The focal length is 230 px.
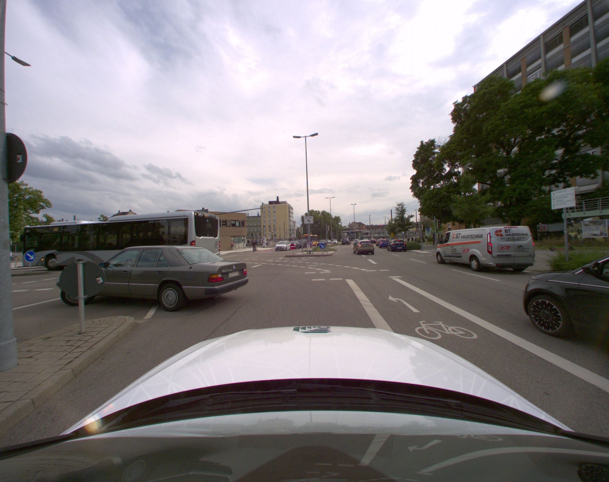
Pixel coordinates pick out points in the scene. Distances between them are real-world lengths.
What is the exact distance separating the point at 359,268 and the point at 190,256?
8.69 m

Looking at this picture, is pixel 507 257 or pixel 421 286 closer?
pixel 421 286

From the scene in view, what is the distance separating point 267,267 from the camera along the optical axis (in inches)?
516

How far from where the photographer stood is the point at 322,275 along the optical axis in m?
9.80

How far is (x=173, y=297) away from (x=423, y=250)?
2614 centimetres

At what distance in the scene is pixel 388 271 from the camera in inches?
423

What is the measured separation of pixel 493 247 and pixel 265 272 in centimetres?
979

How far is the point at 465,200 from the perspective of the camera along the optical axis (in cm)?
1538

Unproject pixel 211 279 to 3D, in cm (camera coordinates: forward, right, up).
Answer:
(490, -210, -83)

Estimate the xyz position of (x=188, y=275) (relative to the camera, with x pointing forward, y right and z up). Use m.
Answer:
(4.97, -2.62, -0.77)

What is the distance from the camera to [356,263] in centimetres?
1449

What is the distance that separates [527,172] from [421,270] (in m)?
22.0

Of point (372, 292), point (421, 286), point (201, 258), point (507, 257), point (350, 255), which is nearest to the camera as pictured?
point (201, 258)

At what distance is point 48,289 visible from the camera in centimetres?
770

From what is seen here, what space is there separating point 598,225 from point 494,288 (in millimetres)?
17857

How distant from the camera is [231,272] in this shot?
5251 mm

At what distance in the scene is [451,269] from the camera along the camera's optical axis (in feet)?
35.5

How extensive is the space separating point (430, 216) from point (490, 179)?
1252 centimetres

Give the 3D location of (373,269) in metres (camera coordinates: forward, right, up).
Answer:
(11.49, 3.28, -1.48)

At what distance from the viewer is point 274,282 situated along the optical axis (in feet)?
27.6

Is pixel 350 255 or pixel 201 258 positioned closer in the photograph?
pixel 201 258

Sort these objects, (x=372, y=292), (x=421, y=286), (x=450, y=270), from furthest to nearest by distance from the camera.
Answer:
(x=450, y=270) → (x=421, y=286) → (x=372, y=292)

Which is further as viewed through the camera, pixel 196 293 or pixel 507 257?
pixel 507 257
